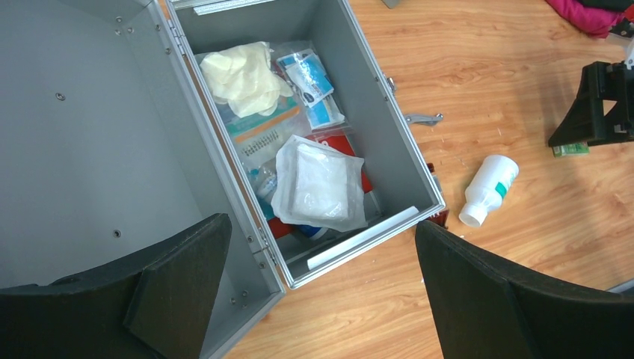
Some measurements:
Prompt: With the gripper opened to 86 millimeters, will the white bottle fit between the fingers? Answer yes or no.
Response: Yes.

Prompt: Report the point-to-point distance between the grey case at pixel (122, 170) and the white plastic packet at pixel (318, 197).
Response: Approximately 170 millimeters.

Prompt: closer one? the white plastic packet at pixel (318, 197) / the white bottle
Response: The white plastic packet, by the look of it.

Prompt: Measure longest side of the white bottle.
Response: Roughly 105 millimeters.

